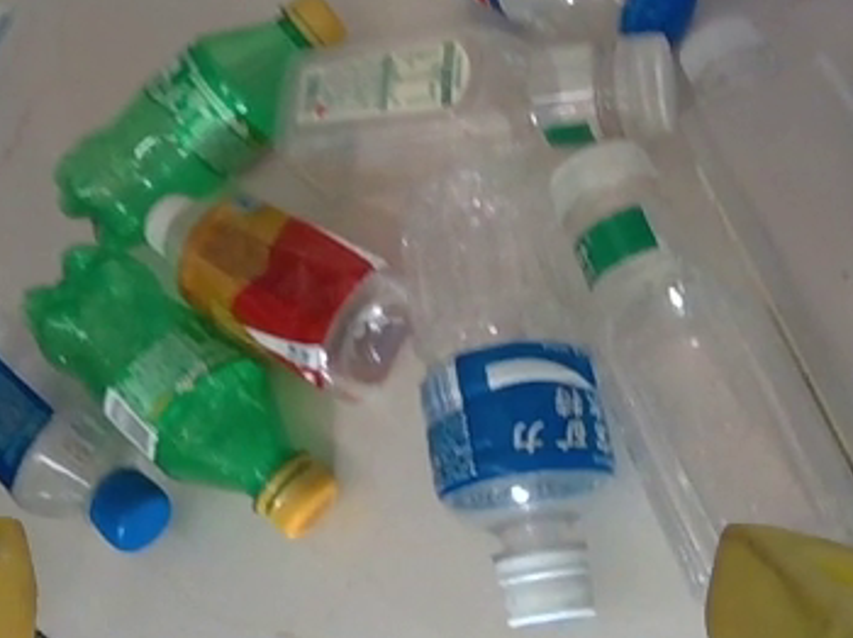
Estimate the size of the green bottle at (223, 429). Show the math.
Real span ≈ 15.7 cm
Edges: (64, 274), (316, 521)
Span in pixels = √((316 − 64)² + (521 − 274)²) = 353 px
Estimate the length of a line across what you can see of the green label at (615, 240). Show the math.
Real span ≈ 2.8 cm
Edges: (580, 263), (646, 222)
Span in pixels = √((646 − 580)² + (263 − 222)²) = 78 px
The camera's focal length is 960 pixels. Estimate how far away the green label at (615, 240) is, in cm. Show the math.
Distance from the camera = focal length × real span / span in pixels = 960 × 2.8 / 78 = 34.5 cm
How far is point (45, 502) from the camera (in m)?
0.413
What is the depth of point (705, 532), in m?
0.285
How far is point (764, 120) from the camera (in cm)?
33.0
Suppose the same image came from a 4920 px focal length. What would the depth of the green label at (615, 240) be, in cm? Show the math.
Distance from the camera = focal length × real span / span in pixels = 4920 × 2.8 / 78 = 176.6 cm
